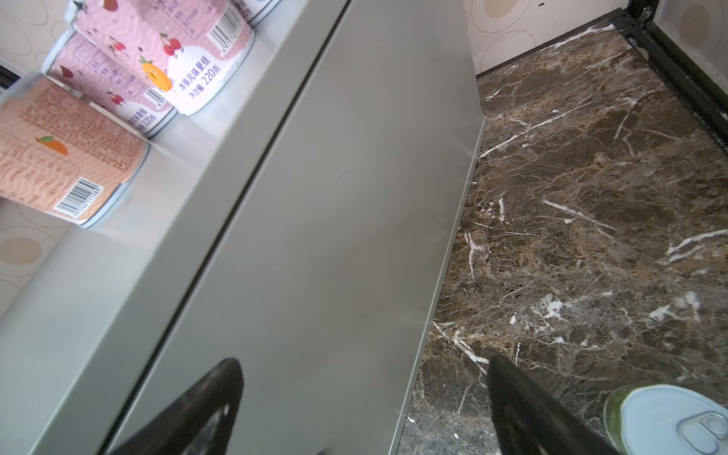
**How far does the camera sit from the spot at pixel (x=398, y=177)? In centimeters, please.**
25 cm

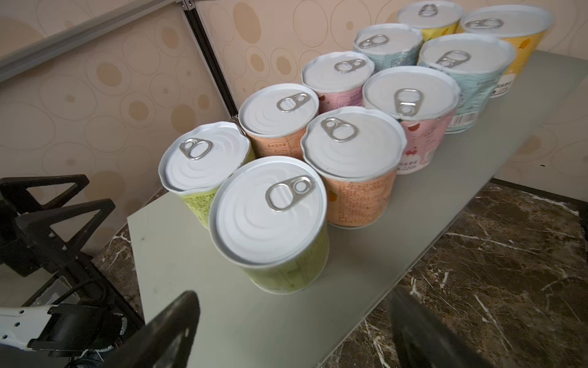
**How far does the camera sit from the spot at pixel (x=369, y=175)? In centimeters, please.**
13 cm

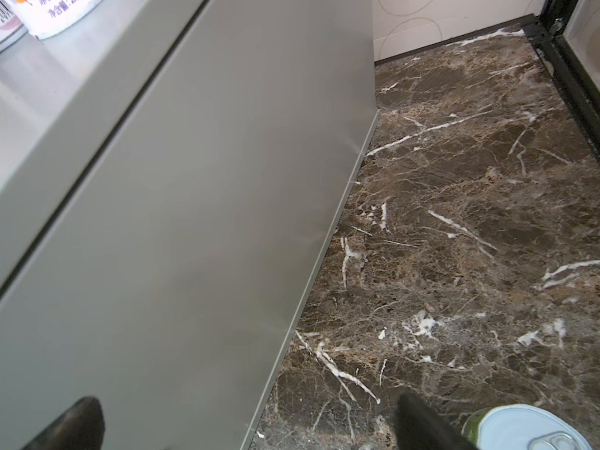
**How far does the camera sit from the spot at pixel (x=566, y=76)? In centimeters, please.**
53 cm

